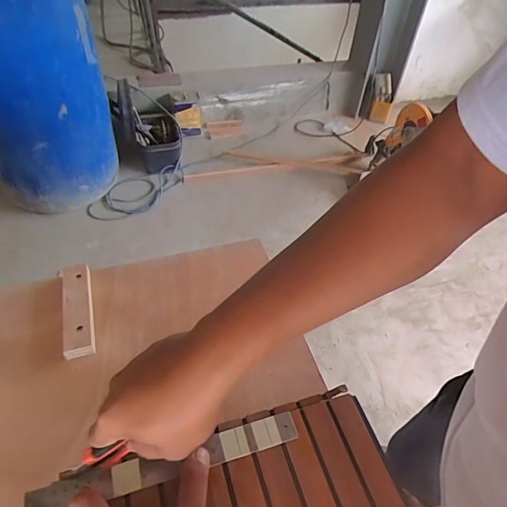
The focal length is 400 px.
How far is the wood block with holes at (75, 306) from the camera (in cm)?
52.4
